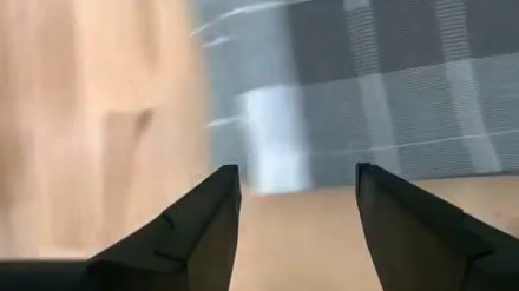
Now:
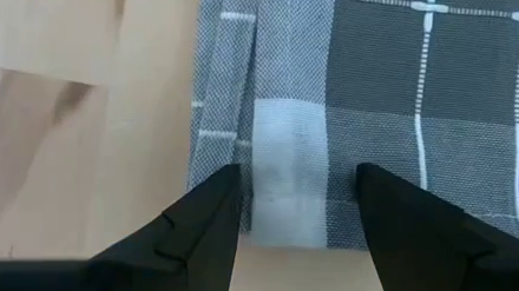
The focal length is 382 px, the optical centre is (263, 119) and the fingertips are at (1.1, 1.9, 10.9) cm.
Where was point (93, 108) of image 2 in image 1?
[155, 125]
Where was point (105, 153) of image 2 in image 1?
[168, 155]
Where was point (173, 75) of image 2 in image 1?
[194, 91]
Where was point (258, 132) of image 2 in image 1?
[249, 118]
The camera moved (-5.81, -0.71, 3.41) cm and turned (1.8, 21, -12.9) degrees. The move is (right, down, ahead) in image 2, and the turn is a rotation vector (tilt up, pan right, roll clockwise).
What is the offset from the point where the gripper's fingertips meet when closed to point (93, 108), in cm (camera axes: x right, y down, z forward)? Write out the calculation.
In image 1: (155, 125)
Lens distortion: small
With the camera's turn undone = (155, 125) rotated by (-1.8, -21, 12.9) degrees = (-21, 92)
Disparity in x = -21 − 93 = -114 px
Pixels from centre = -21 − 263 = -284 px
Depth = (focal length × move right − pixels from centre × move ahead) ÷ disparity = (382 × (-5.81) − (-284) × 3.41) ÷ (-114) = (-2219.42 − (-968.44)) ÷ (-114) = -1250.98 ÷ (-114) = 11.0 cm
Right of the camera = (x − centre x) × depth ÷ focal length = (93 − 263) × 11.0 ÷ 382 = -4.9 cm
Down from the camera = (y − centre y) × depth ÷ focal length = (108 − 119) × 11.0 ÷ 382 = -0.3 cm
Offset = (right, down, depth) − fingertips = (-4.9, -0.3, 11.0) − (1.1, 1.9, 10.9) = (-6.0, -2.2, 0.1) cm
Between the fingers? no
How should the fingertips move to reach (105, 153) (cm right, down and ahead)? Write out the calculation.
In image 1: (168, 155)
Lens distortion: small
With the camera's turn undone = (168, 155) rotated by (-1.8, -21, 12.9) degrees = (-12, 131)
Disparity in x = -12 − 105 = -117 px
Pixels from centre = -12 − 263 = -275 px
Depth = (focal length × move right − pixels from centre × move ahead) ÷ disparity = (382 × (-5.81) − (-275) × 3.41) ÷ (-117) = (-2219.42 − (-937.75)) ÷ (-117) = -1281.67 ÷ (-117) = 11.0 cm
Right of the camera = (x − centre x) × depth ÷ focal length = (105 − 263) × 11.0 ÷ 382 = -4.5 cm
Down from the camera = (y − centre y) × depth ÷ focal length = (153 − 119) × 11.0 ÷ 382 = 1.0 cm
Offset = (right, down, depth) − fingertips = (-4.5, 1.0, 11.0) − (1.1, 1.9, 10.9) = (-5.6, -0.9, 0.1) cm
Between the fingers? no
